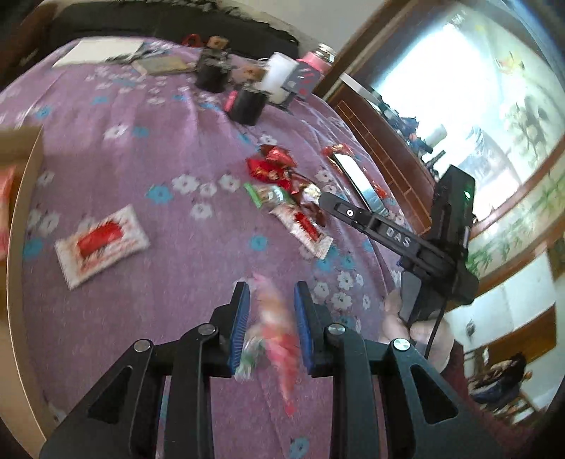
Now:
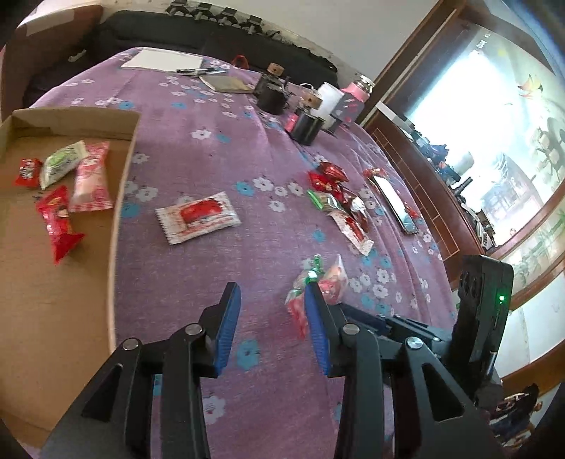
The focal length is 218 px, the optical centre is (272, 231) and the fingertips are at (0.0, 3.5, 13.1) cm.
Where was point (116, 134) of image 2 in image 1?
[24, 154]
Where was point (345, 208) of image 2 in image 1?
[294, 201]
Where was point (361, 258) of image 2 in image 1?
[317, 262]
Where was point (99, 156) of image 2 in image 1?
[2, 189]
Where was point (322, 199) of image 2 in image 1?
[262, 194]
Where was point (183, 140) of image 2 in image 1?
[94, 143]
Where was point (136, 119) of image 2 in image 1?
[37, 133]
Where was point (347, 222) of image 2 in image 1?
[296, 220]
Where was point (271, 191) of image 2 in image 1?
[194, 192]
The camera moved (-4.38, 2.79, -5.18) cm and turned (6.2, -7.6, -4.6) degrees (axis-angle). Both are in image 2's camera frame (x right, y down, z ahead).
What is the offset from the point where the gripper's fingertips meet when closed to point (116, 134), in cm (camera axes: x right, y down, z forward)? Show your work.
Same point in image 1: (24, 154)
Lens distortion: too large to triangulate
Depth by eye ≈ 18.1 cm
Right of the camera ≈ -17.6 cm
Down from the camera ≈ -10.9 cm
From the fingertips = (right, down, depth) − fingertips = (-17.6, -10.9, 18.1) − (0.0, 3.5, 13.1) = (-17.6, -14.4, 5.0) cm
Is that point where the fingertips would close? no
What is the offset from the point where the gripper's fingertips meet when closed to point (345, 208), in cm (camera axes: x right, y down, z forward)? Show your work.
Same point in image 1: (294, 201)
Lens distortion: too large to triangulate
Depth by eye ≈ 30.3 cm
Right of the camera ≈ 10.5 cm
Down from the camera ≈ -3.3 cm
From the fingertips = (right, down, depth) − fingertips = (10.5, -3.3, 30.3) − (0.0, 3.5, 13.1) = (10.5, -6.8, 17.2) cm
Is that point where the fingertips would close? no
